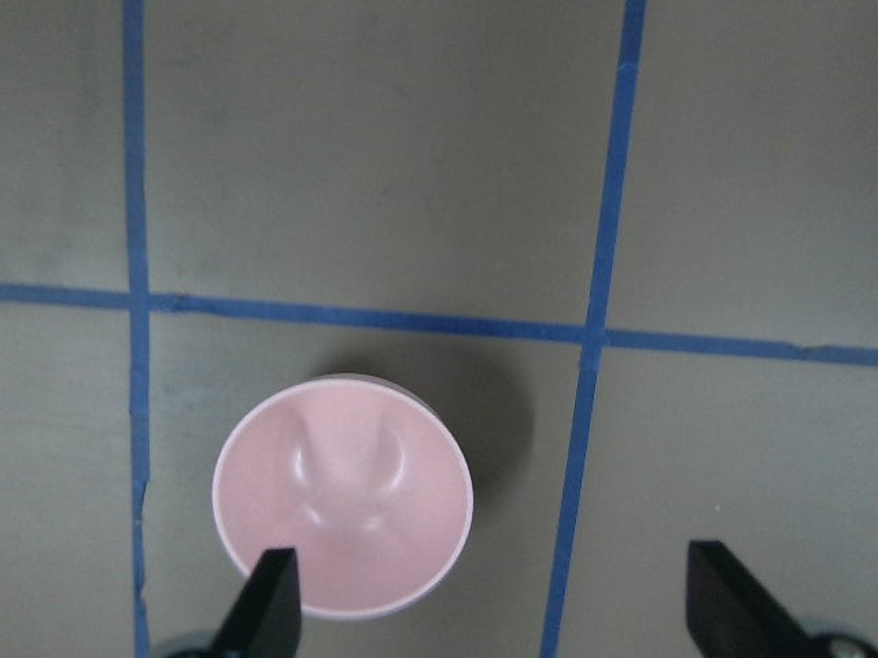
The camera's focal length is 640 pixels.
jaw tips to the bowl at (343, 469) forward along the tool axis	18.5 cm
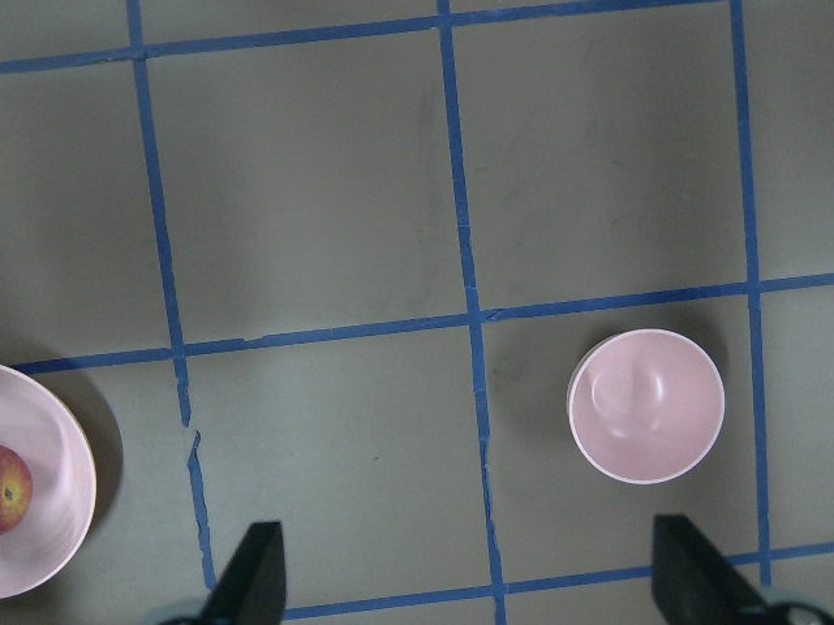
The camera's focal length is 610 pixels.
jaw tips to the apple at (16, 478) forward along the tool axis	29.3 cm
